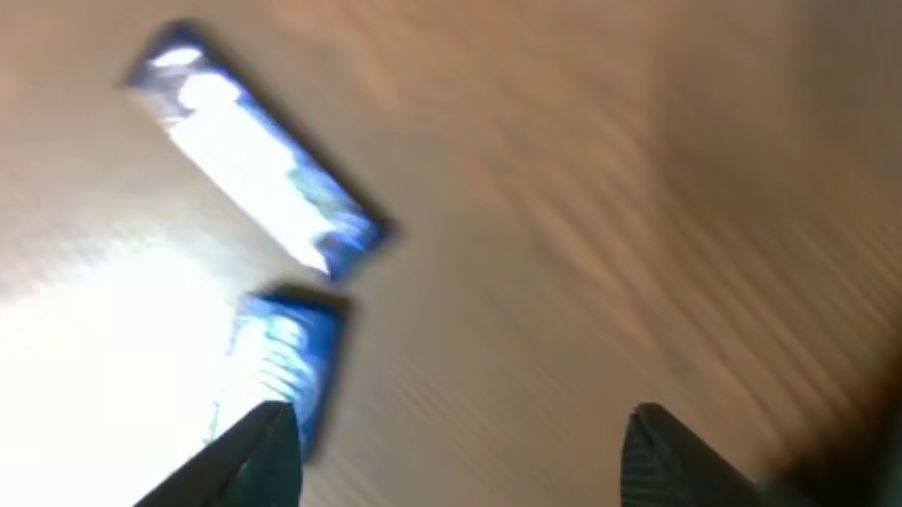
Measured across, the blue wrapper at pixel 248,152 comes to 41 mm.
From one end to the other, the blue wrapper at pixel 248,152 is roughly 140 mm.
